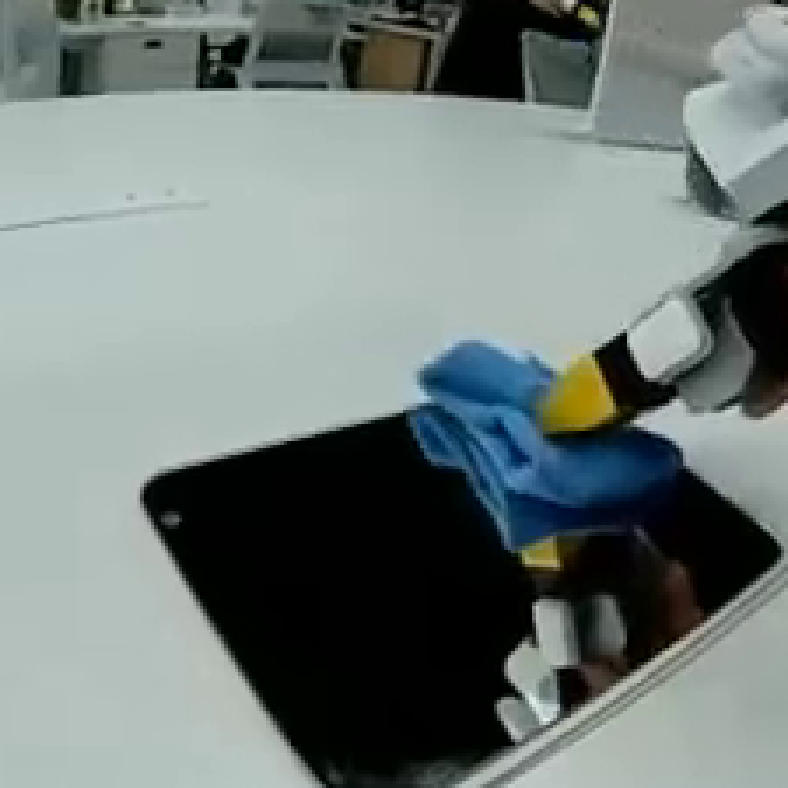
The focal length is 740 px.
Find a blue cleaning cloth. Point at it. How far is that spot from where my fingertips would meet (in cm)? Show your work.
Where the fingertips would meet: at (362, 766), depth ≈ 12.4 cm
Blue cleaning cloth: at (544, 485), depth ≈ 28.8 cm
Ahead = object depth − fingertip depth = 28.8 − 12.4 = 16.4 cm
Right of the fingertips ≈ 6.9 cm
Down from the fingertips ≈ -4.9 cm
Distance = √(ahead² + right² + down²) = √(16.4² + 6.9² + (-4.9)²) = 18.5 cm
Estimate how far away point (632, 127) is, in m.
1.130
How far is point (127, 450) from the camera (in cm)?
31.1
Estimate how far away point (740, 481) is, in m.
0.350
